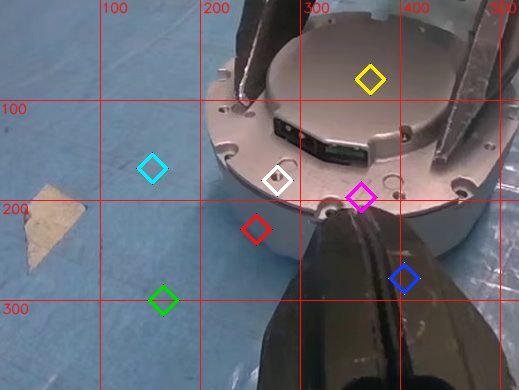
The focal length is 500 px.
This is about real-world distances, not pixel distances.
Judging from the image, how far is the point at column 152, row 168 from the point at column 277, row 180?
74 millimetres.
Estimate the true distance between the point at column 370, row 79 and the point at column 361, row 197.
36 millimetres.
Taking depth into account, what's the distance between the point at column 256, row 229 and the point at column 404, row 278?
81 millimetres.
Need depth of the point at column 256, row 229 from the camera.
149 millimetres.
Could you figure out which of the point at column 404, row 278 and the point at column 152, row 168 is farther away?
The point at column 152, row 168.
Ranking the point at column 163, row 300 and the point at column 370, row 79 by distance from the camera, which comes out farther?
The point at column 163, row 300.
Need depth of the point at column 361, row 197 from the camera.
123 millimetres.
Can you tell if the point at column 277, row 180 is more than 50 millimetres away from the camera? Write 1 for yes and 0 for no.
1
